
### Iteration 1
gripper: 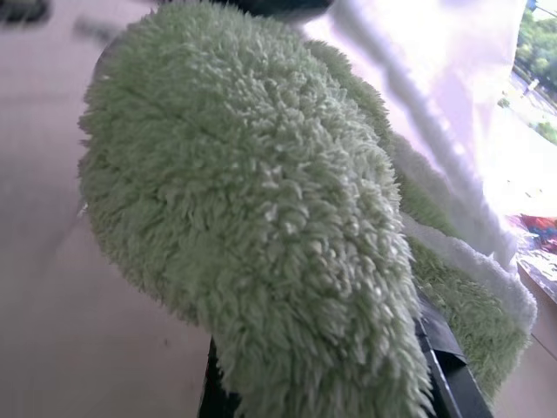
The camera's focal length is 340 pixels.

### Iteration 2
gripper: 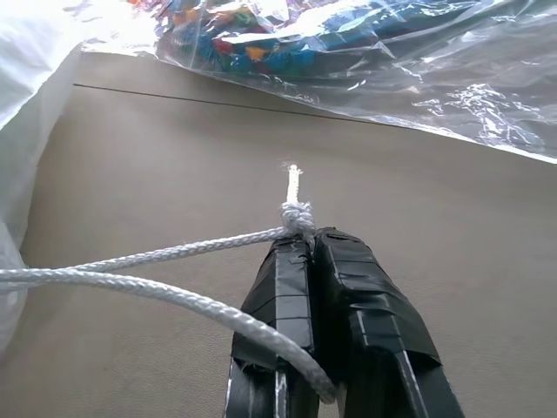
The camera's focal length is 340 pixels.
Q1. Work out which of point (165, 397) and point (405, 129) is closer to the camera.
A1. Point (165, 397)

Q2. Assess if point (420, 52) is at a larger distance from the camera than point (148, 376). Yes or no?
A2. Yes

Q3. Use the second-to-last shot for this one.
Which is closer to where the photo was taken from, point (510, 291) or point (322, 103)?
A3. Point (322, 103)

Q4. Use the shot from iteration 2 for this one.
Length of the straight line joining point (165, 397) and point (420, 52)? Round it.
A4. 21 centimeters

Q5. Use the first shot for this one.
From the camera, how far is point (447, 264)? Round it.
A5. 10 centimeters

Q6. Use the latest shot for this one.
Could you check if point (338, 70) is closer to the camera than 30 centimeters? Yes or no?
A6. Yes

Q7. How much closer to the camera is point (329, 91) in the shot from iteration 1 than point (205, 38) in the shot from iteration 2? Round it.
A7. 16 centimeters

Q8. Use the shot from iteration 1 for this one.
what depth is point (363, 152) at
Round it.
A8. 6 centimeters

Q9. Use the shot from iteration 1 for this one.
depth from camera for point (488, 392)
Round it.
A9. 9 centimeters

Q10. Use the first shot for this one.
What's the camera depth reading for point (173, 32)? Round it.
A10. 6 centimeters

